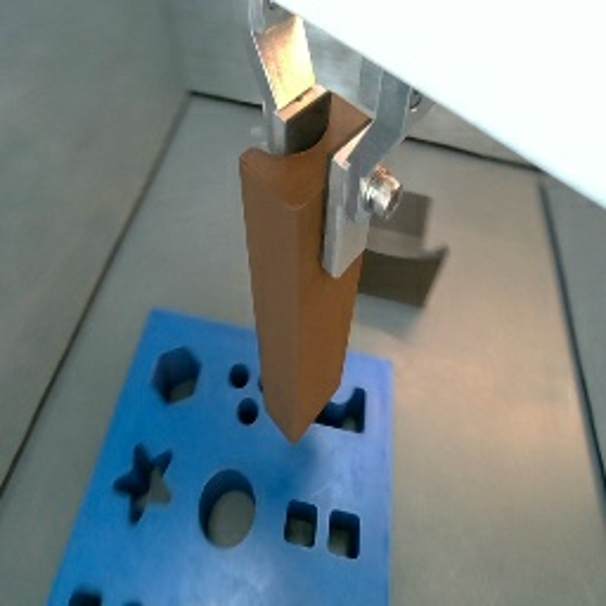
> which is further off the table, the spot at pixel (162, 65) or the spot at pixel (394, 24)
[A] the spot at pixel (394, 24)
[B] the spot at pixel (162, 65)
A
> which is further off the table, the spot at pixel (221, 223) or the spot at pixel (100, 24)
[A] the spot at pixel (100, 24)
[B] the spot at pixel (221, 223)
A
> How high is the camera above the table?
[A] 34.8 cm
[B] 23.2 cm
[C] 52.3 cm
A
